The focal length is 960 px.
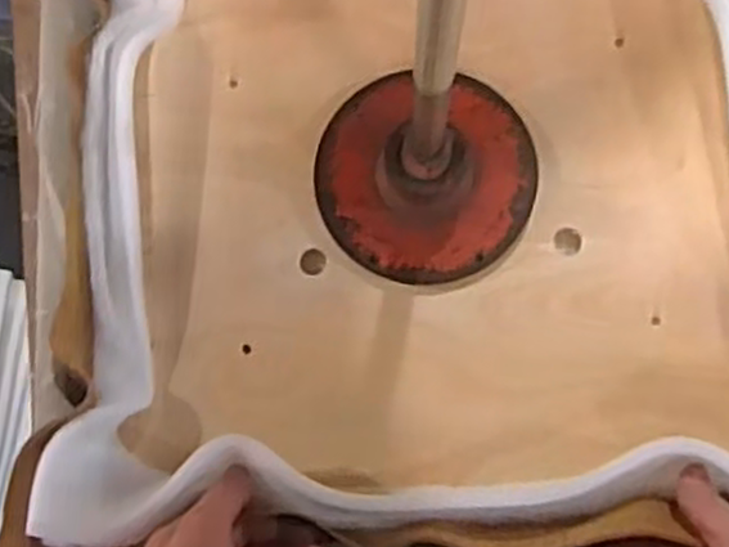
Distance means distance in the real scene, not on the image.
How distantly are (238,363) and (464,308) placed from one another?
15.7cm

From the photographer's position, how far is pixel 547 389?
0.63 m

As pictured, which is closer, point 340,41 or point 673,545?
point 673,545

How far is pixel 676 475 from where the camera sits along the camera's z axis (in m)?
0.59

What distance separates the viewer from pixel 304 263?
0.66 metres

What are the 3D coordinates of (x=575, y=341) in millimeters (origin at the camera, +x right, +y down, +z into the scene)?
(135, 44, 642)

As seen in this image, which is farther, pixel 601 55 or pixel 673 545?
pixel 601 55

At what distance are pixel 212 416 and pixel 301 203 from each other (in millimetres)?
160

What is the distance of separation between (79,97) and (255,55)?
13.0 cm

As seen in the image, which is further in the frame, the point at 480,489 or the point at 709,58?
the point at 709,58

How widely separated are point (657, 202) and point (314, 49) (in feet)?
0.84

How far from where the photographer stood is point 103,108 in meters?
0.66

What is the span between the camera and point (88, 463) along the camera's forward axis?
593 millimetres

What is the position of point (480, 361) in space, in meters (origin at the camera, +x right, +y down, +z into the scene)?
(0.074, 0.057, 0.640)

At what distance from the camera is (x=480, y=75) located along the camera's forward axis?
67.2cm

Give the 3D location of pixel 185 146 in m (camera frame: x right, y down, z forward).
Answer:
(-0.130, -0.092, 0.679)

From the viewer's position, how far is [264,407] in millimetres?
645

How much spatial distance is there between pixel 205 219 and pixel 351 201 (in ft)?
0.35

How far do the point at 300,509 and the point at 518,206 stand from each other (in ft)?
0.80

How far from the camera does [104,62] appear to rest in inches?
26.14

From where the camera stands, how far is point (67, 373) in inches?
24.77
